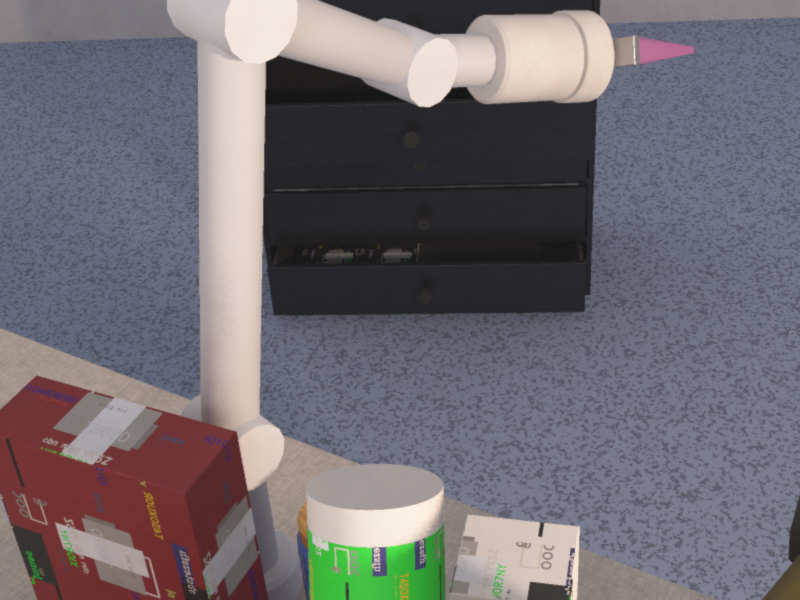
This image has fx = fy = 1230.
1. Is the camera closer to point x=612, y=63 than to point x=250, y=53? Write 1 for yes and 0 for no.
0
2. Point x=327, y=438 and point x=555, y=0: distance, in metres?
0.84 metres.
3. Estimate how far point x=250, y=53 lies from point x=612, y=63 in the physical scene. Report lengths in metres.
0.38 metres.
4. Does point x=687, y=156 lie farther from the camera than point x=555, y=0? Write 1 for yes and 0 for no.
1
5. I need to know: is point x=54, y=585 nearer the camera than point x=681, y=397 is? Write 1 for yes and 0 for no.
1
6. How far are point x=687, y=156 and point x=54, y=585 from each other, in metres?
2.24 metres.
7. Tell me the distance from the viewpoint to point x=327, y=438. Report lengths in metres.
2.13 metres.
